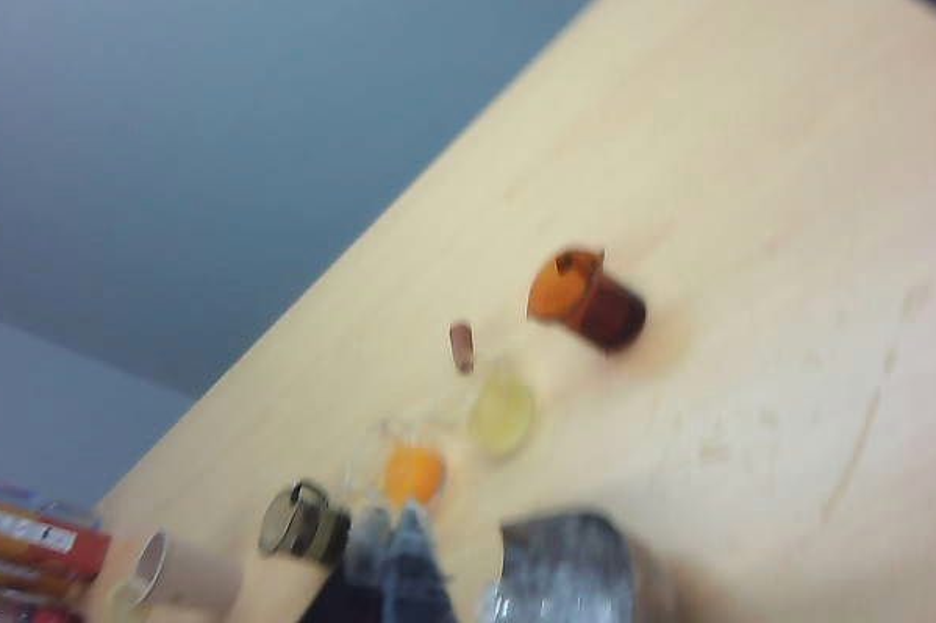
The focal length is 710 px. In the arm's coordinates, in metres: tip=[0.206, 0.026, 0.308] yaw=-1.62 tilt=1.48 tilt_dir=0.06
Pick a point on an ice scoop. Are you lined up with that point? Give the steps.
Ice scoop: at (571, 567)
Spot straight below the gripper: below the picture
Gap right in the picture ≈ -0.182 m
Gap up in the picture ≈ 0.137 m
Picture right, in the arm's axes = (cos(yaw), sin(yaw)) = (cos(-1.62), sin(-1.62)) = (-0.049, -0.999)
Picture up, in the arm's axes = (-sin(yaw), cos(yaw)) = (0.999, -0.049)
Move = gap right * picture right + gap up * picture up = -0.182 * (-0.049, -0.999) + 0.137 * (0.999, -0.049) = (0.146, 0.175) m
New position = tip + move = (0.206, 0.026) + (0.146, 0.175) = (0.352, 0.201) m
Distance to move = sqrt(0.146^2 + 0.175^2) = 0.228 m
Lined up (within 0.02 m)? 0.228 >= 0.02, so no
